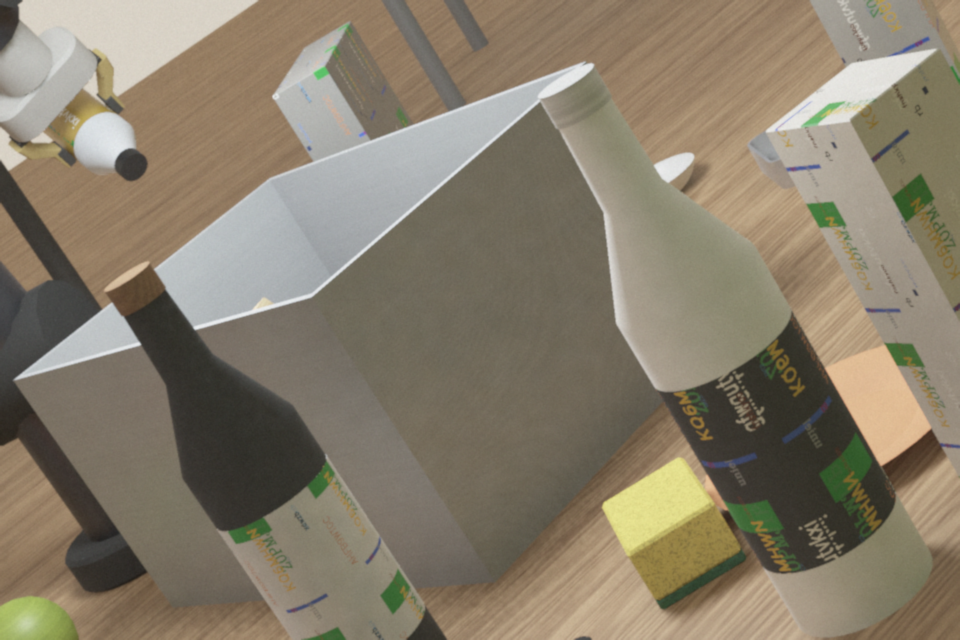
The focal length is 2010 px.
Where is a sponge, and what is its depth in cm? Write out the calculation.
Pixel: (673, 533)
Edges: (630, 558), (715, 507)
Size in pixels = √((715 − 630)² + (558 − 507)²) = 99 px
Actual size ≈ 5.4 cm
Depth = focal length × actual size / size in pixels = 2010 × 5.4 / 99 = 109.6 cm
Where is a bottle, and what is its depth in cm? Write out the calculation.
Pixel: (743, 383)
Edges: (562, 77), (884, 617)
Size in pixels = √((884 − 562)² + (617 − 77)²) = 629 px
Actual size ≈ 30.5 cm
Depth = focal length × actual size / size in pixels = 2010 × 30.5 / 629 = 97.5 cm
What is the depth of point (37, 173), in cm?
539.1
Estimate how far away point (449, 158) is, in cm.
153.9
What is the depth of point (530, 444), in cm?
131.4
